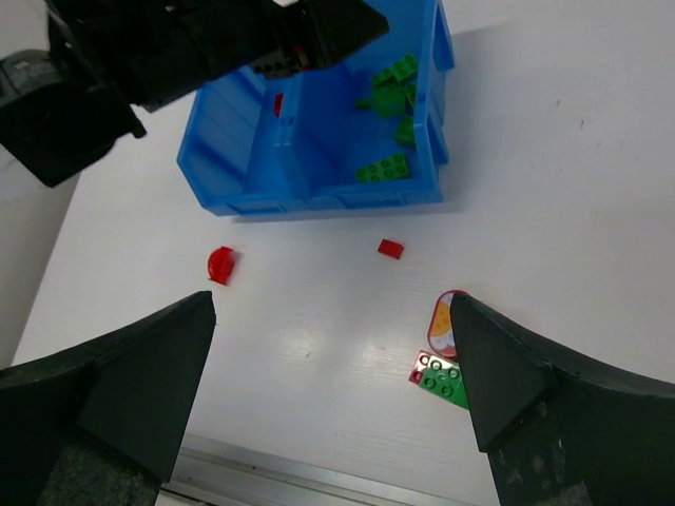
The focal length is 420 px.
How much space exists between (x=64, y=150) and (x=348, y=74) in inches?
15.23

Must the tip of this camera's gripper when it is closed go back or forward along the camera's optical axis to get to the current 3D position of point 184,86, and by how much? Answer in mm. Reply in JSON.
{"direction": "forward", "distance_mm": 146}

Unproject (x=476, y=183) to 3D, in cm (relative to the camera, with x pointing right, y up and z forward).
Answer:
(14.0, 7.1, 44.7)

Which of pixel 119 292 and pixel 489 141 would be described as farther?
pixel 119 292

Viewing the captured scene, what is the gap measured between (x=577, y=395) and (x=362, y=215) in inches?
16.94

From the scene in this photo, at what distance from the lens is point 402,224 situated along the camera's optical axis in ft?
1.53

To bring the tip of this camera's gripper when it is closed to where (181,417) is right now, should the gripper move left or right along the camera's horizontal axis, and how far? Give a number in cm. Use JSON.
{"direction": "left", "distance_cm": 4.3}

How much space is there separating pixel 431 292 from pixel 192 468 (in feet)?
1.13

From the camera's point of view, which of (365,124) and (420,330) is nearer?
(420,330)

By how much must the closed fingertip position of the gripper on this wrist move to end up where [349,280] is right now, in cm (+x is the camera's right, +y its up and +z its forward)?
(0.9, -1.6, 32.2)

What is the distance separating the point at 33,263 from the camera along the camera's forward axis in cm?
76.0

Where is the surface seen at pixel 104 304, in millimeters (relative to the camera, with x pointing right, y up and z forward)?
(-369, -83, 626)

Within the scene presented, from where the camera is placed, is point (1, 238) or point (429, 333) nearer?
point (429, 333)

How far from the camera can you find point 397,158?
0.48m

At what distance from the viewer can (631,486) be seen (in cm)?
5.8

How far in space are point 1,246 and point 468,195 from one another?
0.79 metres

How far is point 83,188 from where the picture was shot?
29.84 inches

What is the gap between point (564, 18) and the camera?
0.47 metres

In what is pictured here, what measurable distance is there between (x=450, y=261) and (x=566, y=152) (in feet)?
0.53

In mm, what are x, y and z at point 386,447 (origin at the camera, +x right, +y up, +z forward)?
(38, -190, 396)

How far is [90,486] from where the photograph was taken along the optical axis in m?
0.08

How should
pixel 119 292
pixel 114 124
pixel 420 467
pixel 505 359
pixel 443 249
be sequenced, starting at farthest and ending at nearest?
pixel 119 292
pixel 443 249
pixel 420 467
pixel 114 124
pixel 505 359

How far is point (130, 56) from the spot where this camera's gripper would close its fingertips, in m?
0.23

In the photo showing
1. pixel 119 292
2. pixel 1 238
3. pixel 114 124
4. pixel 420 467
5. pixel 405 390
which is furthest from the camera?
pixel 1 238

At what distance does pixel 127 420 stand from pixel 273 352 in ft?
1.30

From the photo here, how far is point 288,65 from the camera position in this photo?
1.054 ft

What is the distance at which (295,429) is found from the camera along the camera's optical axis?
0.44 metres
